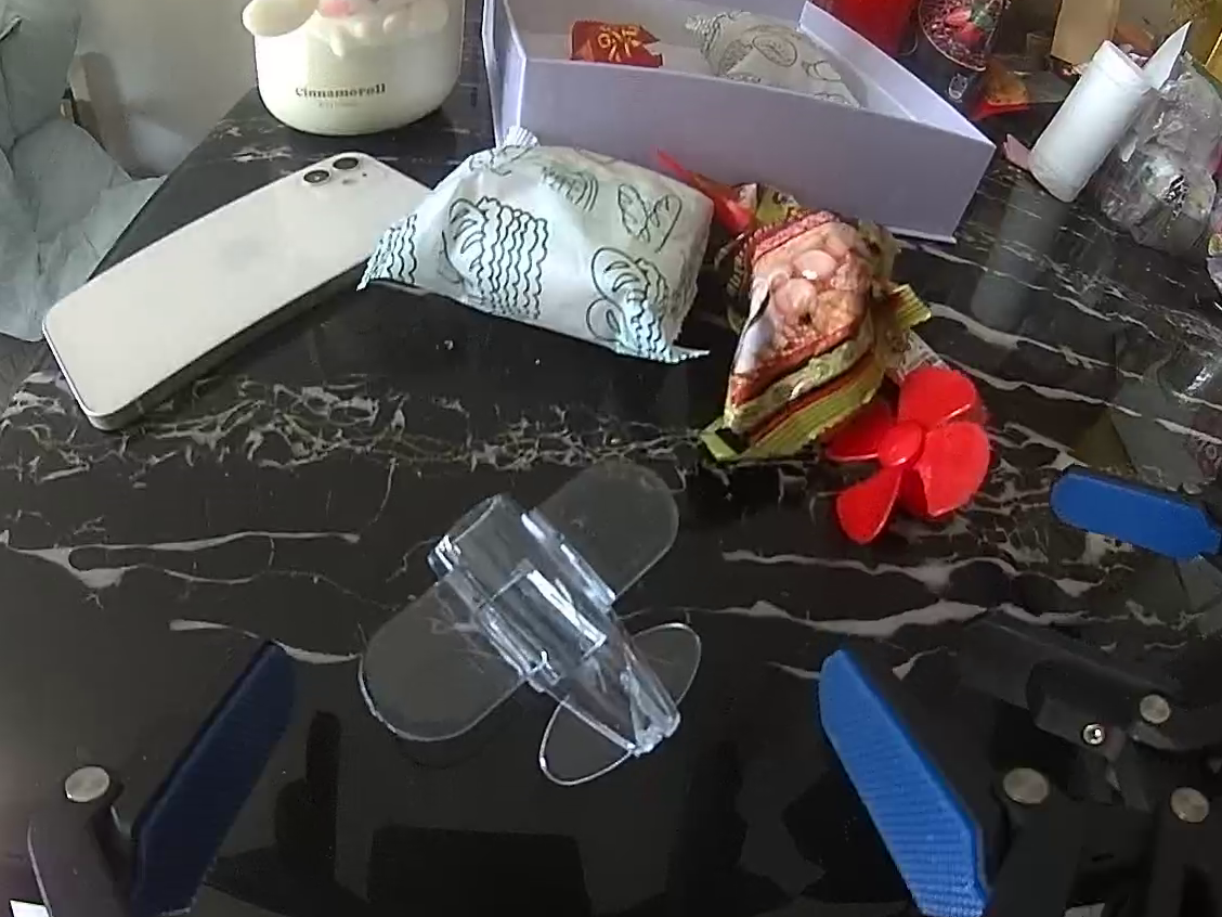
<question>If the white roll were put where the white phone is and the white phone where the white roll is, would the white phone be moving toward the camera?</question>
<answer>no</answer>
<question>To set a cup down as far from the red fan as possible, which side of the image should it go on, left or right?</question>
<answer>left</answer>
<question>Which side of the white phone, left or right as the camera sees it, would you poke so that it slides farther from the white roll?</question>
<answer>right</answer>
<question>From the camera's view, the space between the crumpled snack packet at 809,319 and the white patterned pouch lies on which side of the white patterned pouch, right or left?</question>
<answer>right</answer>
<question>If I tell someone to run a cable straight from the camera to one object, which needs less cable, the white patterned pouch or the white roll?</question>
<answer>the white patterned pouch</answer>
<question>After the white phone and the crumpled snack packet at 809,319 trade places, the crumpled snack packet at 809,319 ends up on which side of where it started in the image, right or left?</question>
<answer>left</answer>
